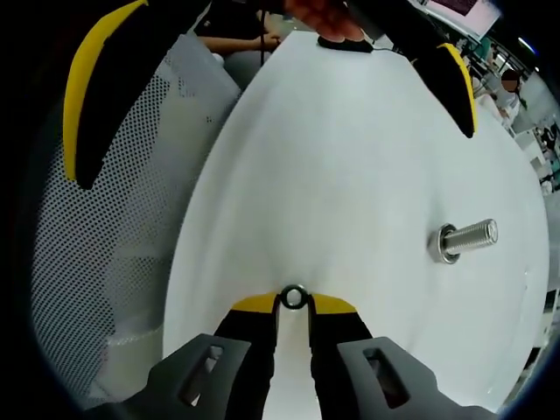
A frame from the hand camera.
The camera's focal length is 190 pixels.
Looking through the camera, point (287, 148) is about 16.0 centimetres away.
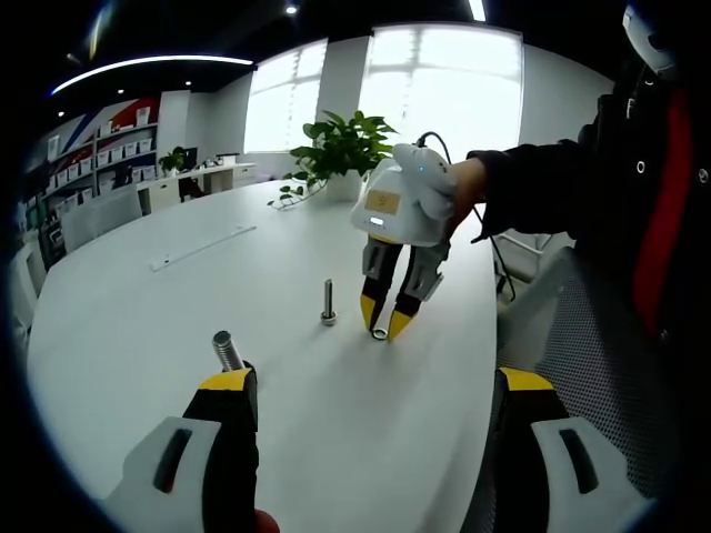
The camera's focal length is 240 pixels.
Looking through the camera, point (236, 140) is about 332.9 centimetres away.
